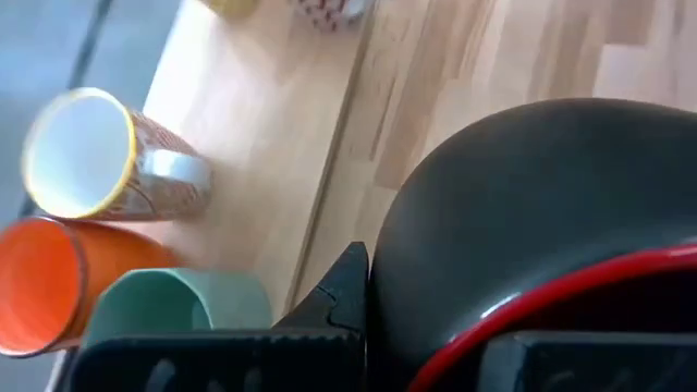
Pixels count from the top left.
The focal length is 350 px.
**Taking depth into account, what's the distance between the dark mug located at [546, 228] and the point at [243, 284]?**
231 mm.

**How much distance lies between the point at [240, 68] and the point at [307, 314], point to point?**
329 mm.

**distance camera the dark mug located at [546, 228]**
58 mm.

